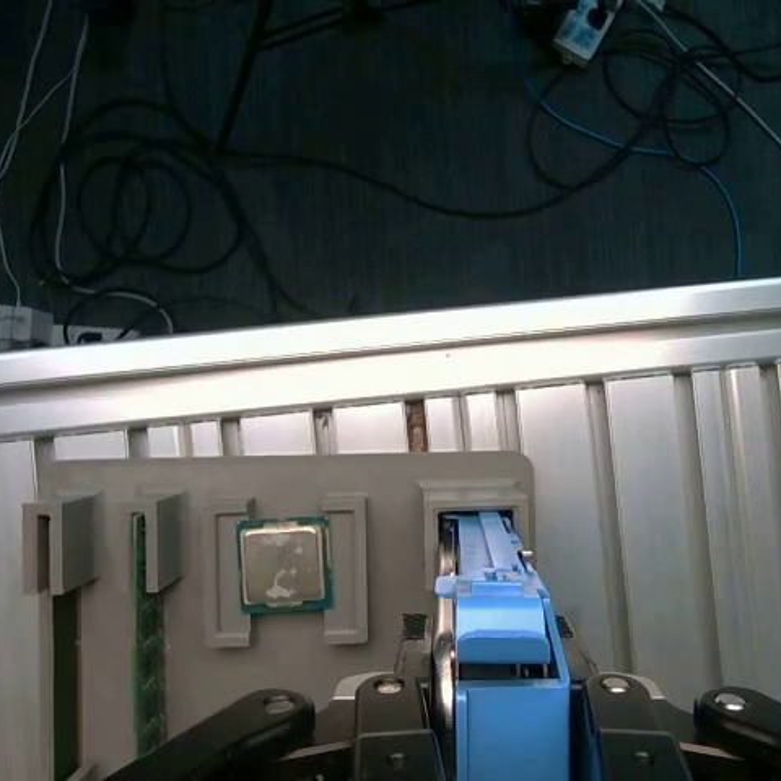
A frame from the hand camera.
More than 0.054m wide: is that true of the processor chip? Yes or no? no
